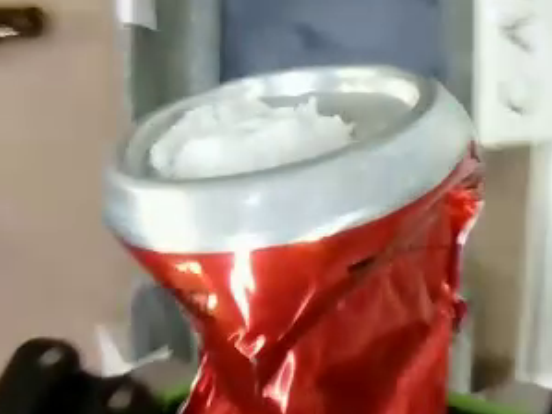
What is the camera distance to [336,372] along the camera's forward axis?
9.6 cm

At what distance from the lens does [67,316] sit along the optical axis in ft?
1.86

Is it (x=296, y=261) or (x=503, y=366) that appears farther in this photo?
(x=503, y=366)

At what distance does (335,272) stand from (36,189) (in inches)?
20.19

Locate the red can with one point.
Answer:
(305, 287)

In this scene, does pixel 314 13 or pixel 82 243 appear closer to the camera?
pixel 314 13

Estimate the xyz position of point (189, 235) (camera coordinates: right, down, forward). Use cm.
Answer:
(-1.2, 0.4, 9.5)

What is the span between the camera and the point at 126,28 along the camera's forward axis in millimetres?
401

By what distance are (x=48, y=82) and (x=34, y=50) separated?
3.2 centimetres

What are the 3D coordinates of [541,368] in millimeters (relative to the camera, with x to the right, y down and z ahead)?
(259, 162, 611)

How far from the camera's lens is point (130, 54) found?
0.41m

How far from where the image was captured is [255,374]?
0.10 meters

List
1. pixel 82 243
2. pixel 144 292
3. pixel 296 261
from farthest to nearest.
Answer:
1. pixel 82 243
2. pixel 144 292
3. pixel 296 261

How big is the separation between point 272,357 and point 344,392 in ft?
0.04

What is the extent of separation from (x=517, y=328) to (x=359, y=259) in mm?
415

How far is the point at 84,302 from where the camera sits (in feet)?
1.84

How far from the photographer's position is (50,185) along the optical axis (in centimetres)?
55.2

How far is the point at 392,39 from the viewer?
0.45m
